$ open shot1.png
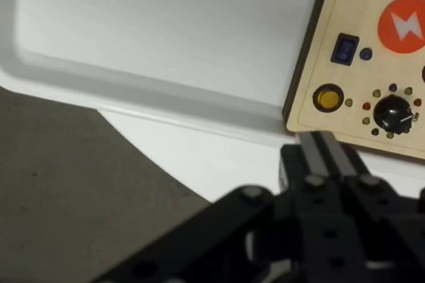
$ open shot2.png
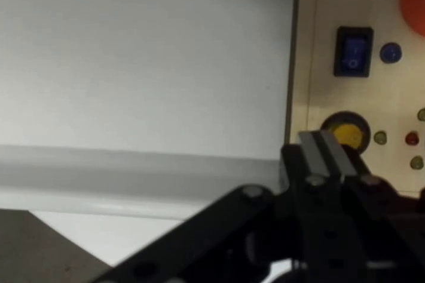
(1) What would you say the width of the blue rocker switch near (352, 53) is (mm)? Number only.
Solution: 16
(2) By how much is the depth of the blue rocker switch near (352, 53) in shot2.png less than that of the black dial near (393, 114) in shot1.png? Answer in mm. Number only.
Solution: 138
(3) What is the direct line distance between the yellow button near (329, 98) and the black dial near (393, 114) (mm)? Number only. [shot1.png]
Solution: 49
